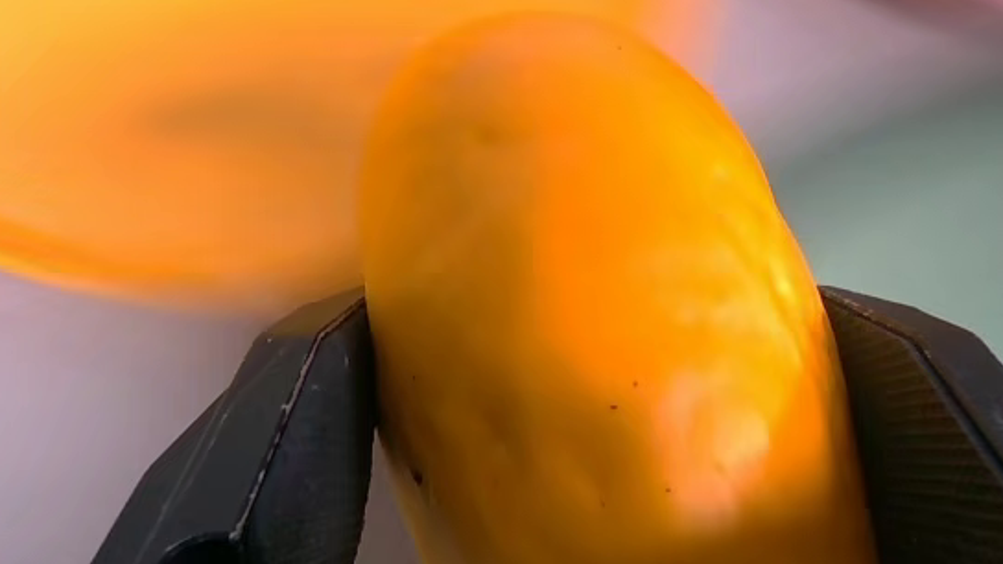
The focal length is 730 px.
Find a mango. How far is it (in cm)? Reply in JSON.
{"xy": [590, 352], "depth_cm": 6.9}
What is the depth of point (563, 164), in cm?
7.6
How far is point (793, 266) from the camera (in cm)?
8.4
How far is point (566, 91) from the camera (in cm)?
8.1
